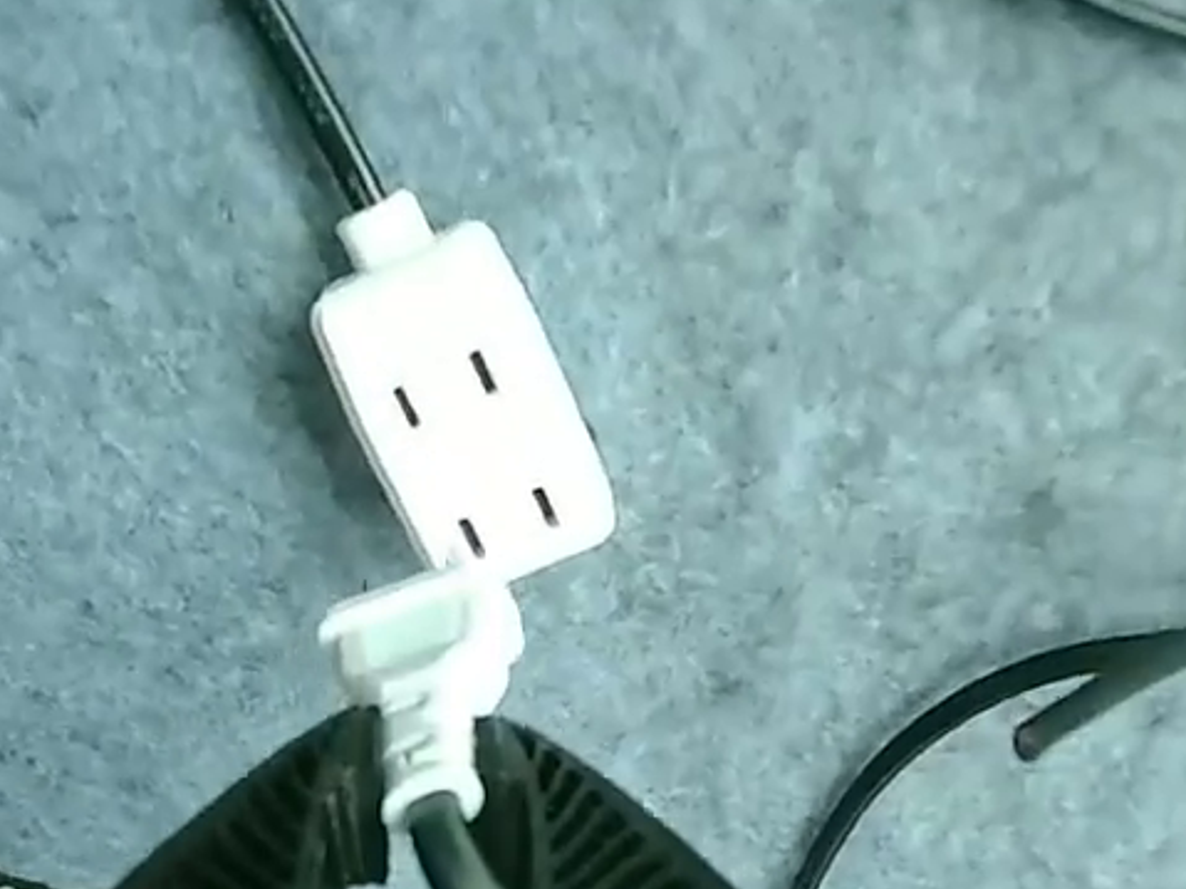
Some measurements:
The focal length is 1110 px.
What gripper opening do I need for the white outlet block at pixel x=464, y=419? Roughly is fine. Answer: 3 cm
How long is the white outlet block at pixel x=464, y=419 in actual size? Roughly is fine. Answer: 6 cm
